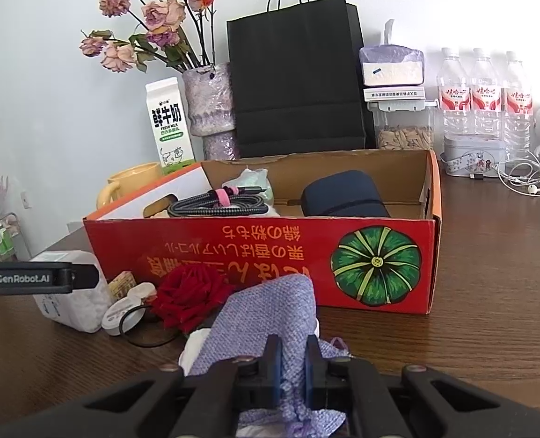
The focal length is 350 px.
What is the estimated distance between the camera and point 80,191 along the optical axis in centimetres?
118.2

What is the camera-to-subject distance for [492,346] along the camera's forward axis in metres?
0.171

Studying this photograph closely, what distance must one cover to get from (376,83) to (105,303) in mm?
492

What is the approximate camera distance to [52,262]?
7.72 inches

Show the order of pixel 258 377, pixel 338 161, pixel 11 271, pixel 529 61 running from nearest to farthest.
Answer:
pixel 258 377 < pixel 11 271 < pixel 338 161 < pixel 529 61

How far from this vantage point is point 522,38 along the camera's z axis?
466 millimetres

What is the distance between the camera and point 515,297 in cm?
20.8

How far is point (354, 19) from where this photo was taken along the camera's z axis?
0.536m

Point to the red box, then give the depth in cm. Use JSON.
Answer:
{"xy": [272, 261], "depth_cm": 24.3}

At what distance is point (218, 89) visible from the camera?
2.202 feet

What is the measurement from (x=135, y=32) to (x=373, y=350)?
3.226ft

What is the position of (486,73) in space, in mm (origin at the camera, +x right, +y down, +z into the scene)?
(389, -284, 511)

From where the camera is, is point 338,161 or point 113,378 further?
point 338,161

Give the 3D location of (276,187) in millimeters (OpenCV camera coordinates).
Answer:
(8, -43, 475)

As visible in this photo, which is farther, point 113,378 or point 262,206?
point 262,206

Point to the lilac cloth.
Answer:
(267,312)

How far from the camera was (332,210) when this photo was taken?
11.58 inches

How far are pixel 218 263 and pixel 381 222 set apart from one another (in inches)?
5.09

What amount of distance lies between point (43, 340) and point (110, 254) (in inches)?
4.35
